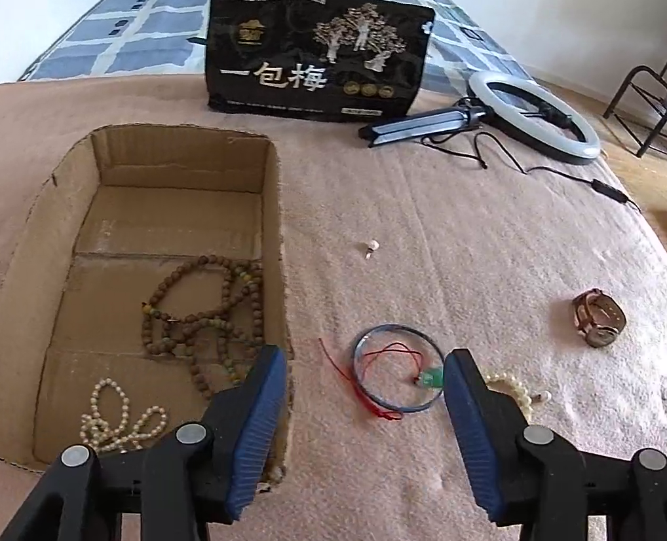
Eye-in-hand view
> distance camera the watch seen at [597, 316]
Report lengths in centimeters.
33.2 centimeters
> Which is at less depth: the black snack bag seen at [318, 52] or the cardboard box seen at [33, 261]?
the cardboard box
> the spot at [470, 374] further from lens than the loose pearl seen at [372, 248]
no
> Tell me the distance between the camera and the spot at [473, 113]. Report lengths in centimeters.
49.9 centimeters
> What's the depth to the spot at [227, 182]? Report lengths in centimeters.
33.7 centimeters
